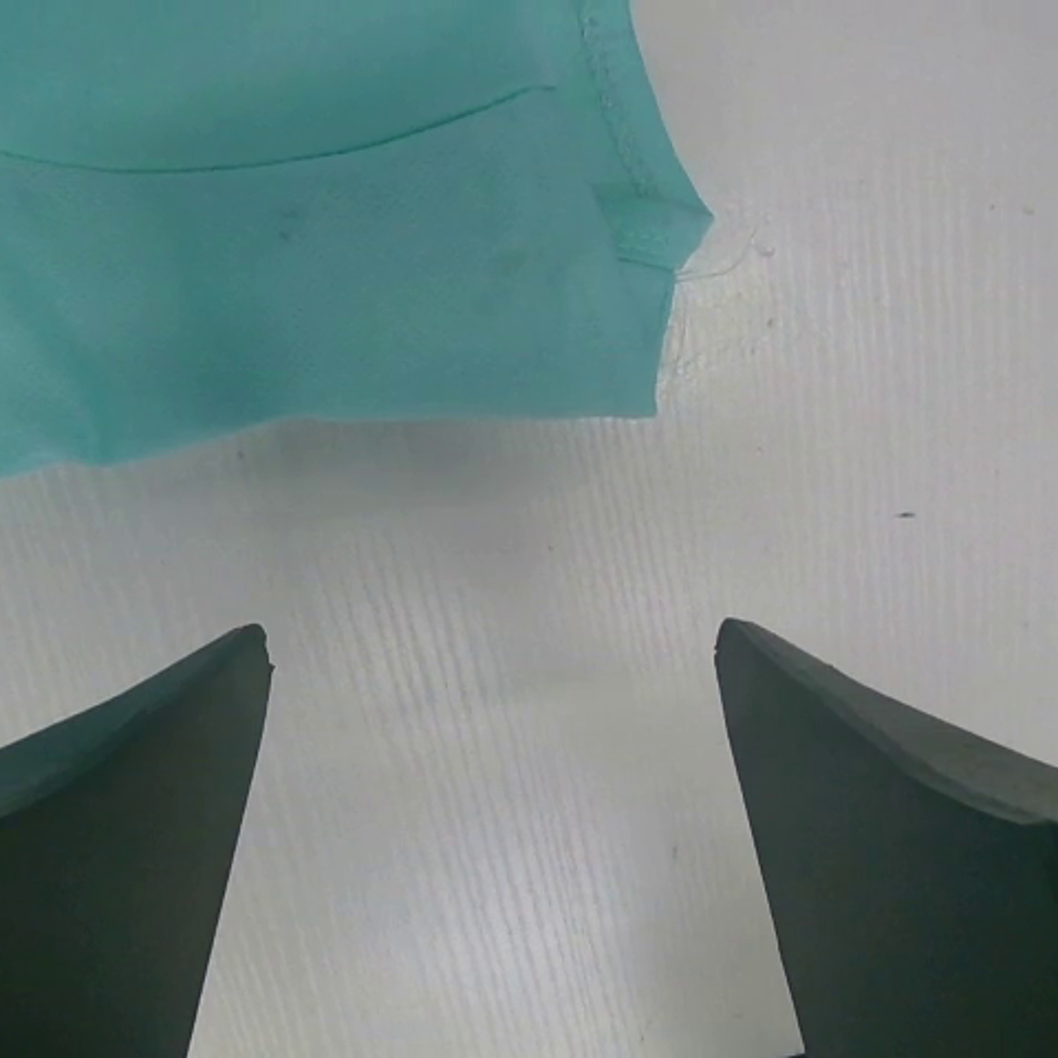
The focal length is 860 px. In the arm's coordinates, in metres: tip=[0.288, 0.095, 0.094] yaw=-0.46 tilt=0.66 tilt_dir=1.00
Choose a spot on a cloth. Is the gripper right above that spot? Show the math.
Cloth: pixel (102, 230)
Spot straight below the gripper: (469, 537)
Error right in the image: about -0.083 m
Error up in the image: about 0.076 m
Image right, in the arm's axes = (cos(yaw), sin(yaw)) = (cos(-0.46), sin(-0.46)) = (0.896, -0.444)
Image up, in the arm's axes = (-sin(yaw), cos(yaw)) = (0.444, 0.896)
Move = error right * image right + error up * image up = -0.083 * (0.896, -0.444) + 0.076 * (0.444, 0.896) = (-0.041, 0.105) m
Target = tip + move = (0.288, 0.095) + (-0.041, 0.105) = (0.247, 0.200) m
Distance to move = sqrt((-0.041)^2 + 0.105^2) = 0.113 m
Lined up (within 0.02 m)? 0.113 >= 0.02, so no
